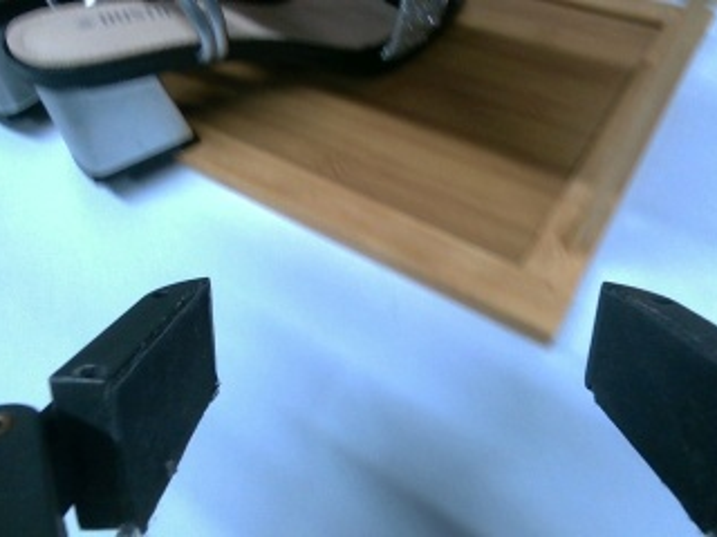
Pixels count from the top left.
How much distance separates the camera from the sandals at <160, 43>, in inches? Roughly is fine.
That's 7 in.
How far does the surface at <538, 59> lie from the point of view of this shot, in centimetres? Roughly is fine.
About 25 cm.
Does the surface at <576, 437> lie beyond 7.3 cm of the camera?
yes
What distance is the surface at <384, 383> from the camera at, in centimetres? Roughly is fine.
It's roughly 16 cm from the lens.
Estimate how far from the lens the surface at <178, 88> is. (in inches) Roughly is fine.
Close to 10 in.
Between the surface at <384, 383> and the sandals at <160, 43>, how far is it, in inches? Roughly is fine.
Roughly 6 in.
